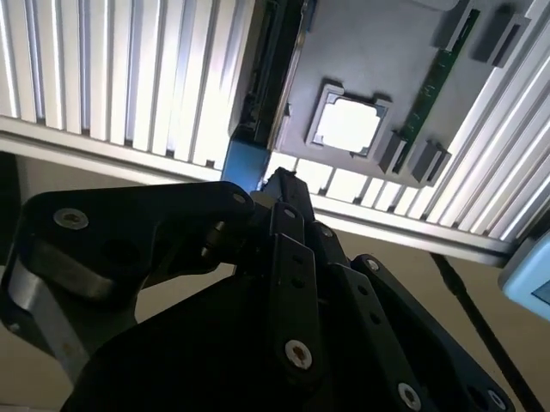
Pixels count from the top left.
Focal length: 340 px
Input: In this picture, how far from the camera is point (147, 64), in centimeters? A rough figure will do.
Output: Approx. 29 centimeters.
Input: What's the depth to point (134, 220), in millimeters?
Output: Approx. 78 millimeters.
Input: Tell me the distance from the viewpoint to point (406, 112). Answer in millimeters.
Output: Approx. 303 millimeters.
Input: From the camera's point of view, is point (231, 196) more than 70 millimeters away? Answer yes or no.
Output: Yes.
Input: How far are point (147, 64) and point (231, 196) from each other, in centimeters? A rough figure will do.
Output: Approx. 24 centimeters.
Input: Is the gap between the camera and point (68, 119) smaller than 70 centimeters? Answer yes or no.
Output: Yes.
